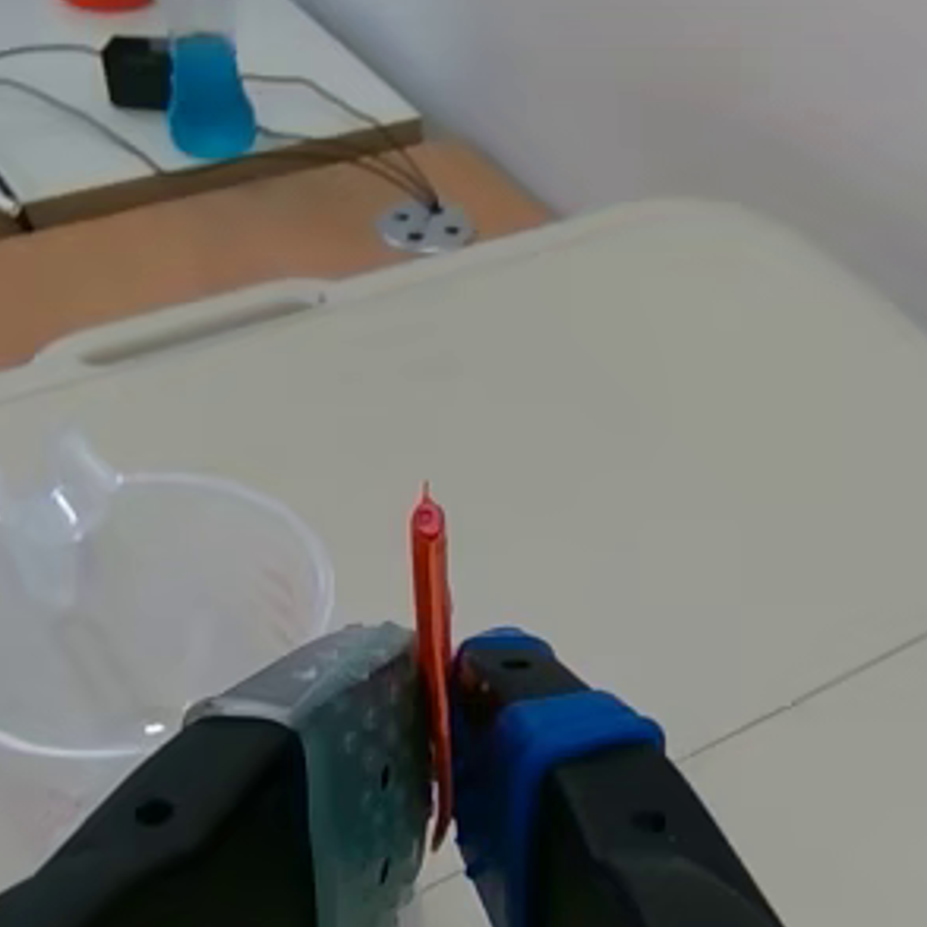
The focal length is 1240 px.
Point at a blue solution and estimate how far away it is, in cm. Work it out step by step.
Pixel: (212, 121)
Edges: (212, 36), (212, 159)
Span in the image = 159 - 36 = 123 px
Actual span ≈ 9.1 cm
Depth = focal length · actual span / span in the image = 1240 · 9.1 / 123 = 91.7 cm
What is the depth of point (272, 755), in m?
0.098
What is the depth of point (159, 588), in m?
0.332
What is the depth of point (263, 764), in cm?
9.6
